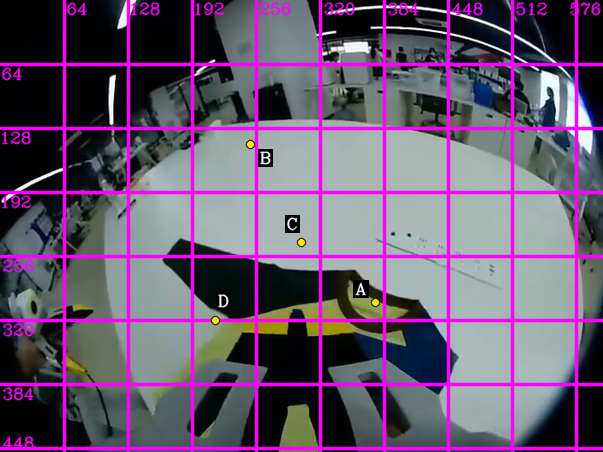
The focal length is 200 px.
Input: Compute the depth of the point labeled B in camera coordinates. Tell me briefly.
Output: It's roughly 863 mm from the lens.
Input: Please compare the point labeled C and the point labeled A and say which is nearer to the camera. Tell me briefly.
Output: The point labeled A is closer.
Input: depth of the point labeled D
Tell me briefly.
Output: Looks like 312 mm.
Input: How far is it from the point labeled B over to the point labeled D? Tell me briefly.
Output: Roughly 786 mm in a straight line.
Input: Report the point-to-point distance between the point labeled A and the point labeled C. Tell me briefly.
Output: About 186 mm.
